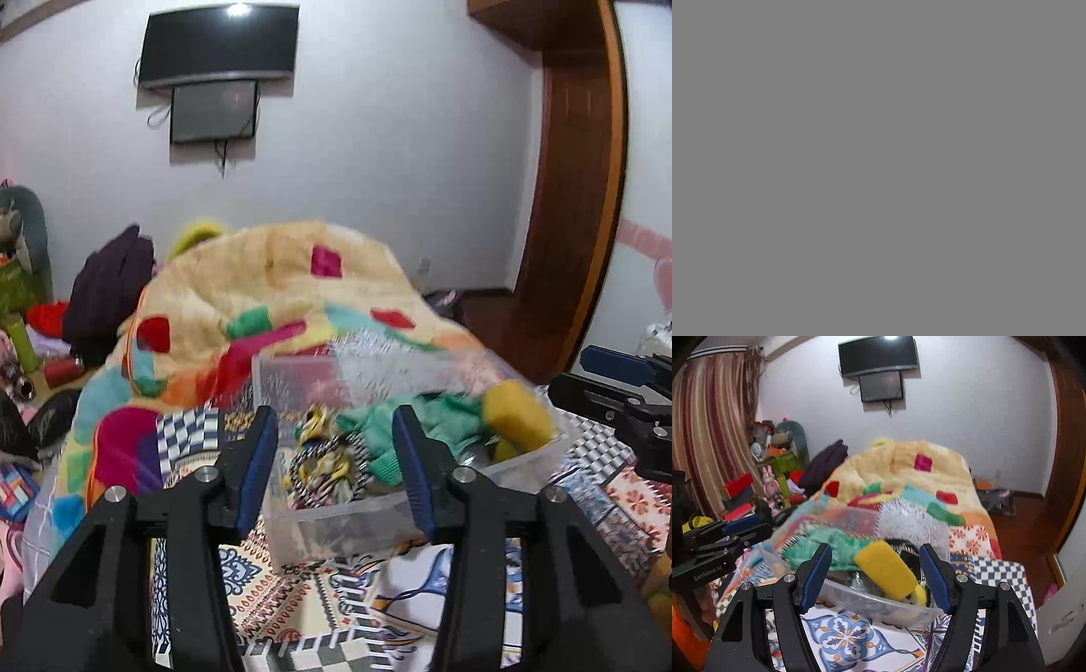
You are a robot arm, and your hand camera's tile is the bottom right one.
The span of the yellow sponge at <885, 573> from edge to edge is 34 millimeters.
